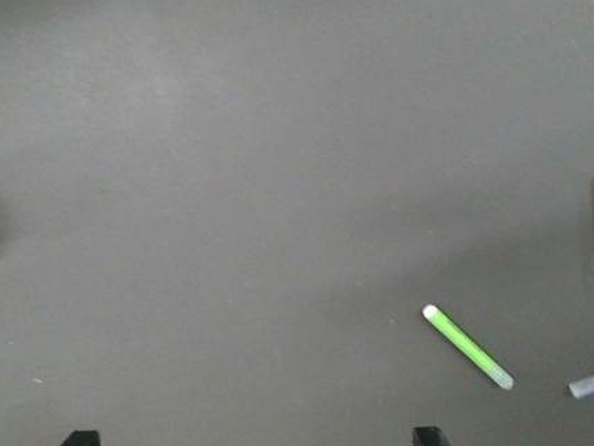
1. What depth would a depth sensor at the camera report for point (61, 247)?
Around 55.4 cm
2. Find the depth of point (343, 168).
Around 53.7 cm
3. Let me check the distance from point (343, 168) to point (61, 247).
Around 30.4 cm
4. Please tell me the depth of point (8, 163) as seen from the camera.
Around 53.7 cm
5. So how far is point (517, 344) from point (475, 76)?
Around 28.6 cm
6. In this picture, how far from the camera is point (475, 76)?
Around 52.0 cm
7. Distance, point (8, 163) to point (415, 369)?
Around 47.8 cm
